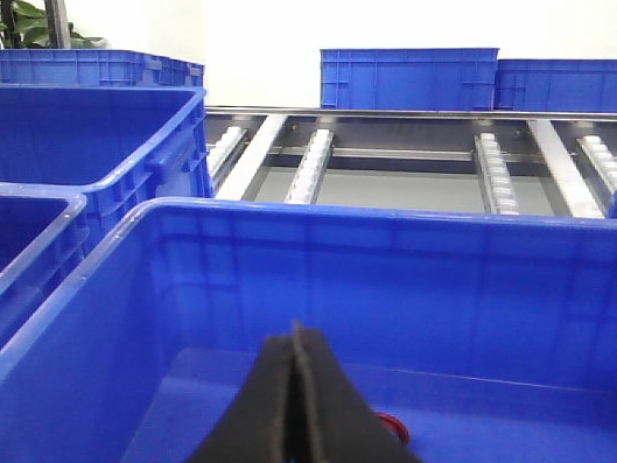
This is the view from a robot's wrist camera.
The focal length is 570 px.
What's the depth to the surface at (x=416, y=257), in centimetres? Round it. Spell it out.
Forty-six centimetres
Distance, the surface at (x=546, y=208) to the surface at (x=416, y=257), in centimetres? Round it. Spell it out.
Forty-eight centimetres
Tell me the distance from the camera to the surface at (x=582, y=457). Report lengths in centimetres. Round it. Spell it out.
Forty-five centimetres
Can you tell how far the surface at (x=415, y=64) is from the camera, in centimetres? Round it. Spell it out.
One hundred forty-three centimetres
